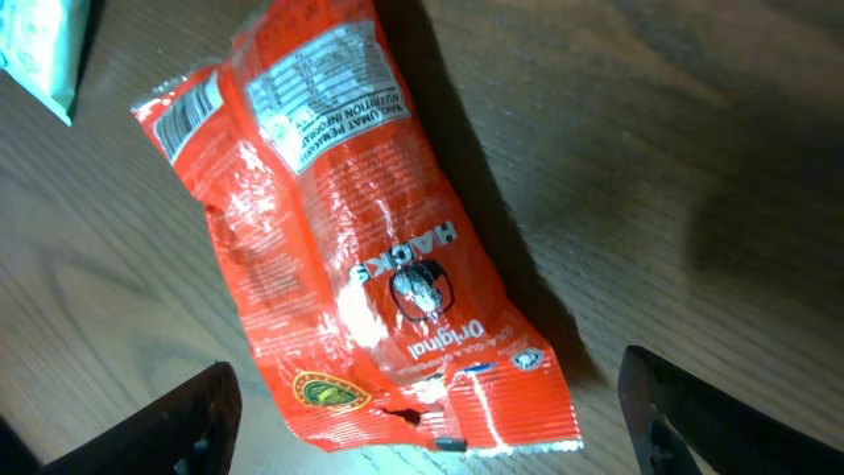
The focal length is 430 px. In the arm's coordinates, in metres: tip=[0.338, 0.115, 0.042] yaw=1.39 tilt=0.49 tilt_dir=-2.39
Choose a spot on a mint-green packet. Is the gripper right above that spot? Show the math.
Mint-green packet: pixel (42, 24)
Going straight down, the gripper lands at: (459, 344)
Offset right in the picture ≈ -0.200 m
Offset up in the picture ≈ 0.114 m
Picture right, in the arm's axes = (cos(yaw), sin(yaw)) = (cos(1.39), sin(1.39)) = (0.180, 0.984)
Picture up, in the arm's axes = (-sin(yaw), cos(yaw)) = (-0.984, 0.180)
Move = offset right × picture right + offset up × picture up = -0.200 × (0.180, 0.984) + 0.114 × (-0.984, 0.180) = (-0.148, -0.176) m
New position = tip + move = (0.338, 0.115) + (-0.148, -0.176) = (0.190, -0.061) m
Distance to move = √((-0.148)² + (-0.176)²) = 0.230 m
Lined up (within 0.02 m)? 0.230 ≥ 0.02, so no
